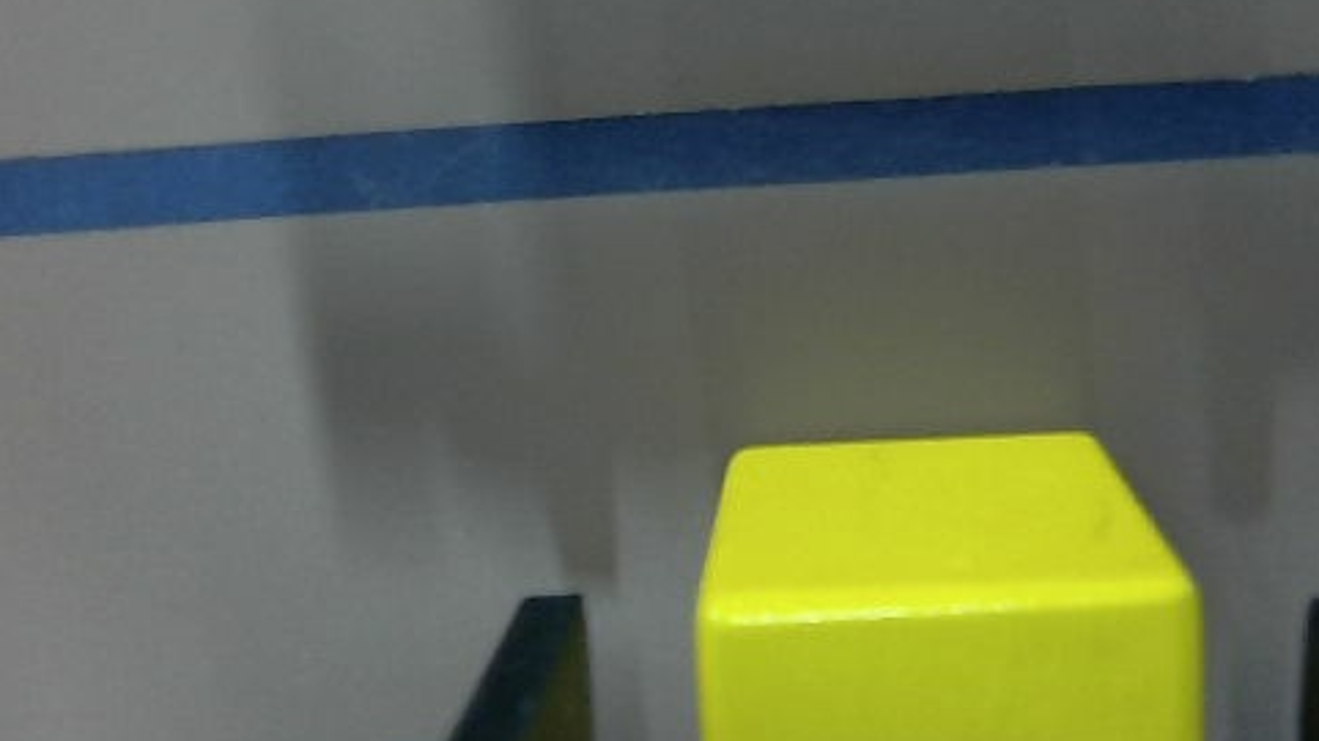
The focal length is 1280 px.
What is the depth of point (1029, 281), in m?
0.174
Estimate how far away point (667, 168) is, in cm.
17.1
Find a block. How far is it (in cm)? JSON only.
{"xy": [952, 671], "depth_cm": 12.8}
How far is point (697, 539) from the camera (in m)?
0.180
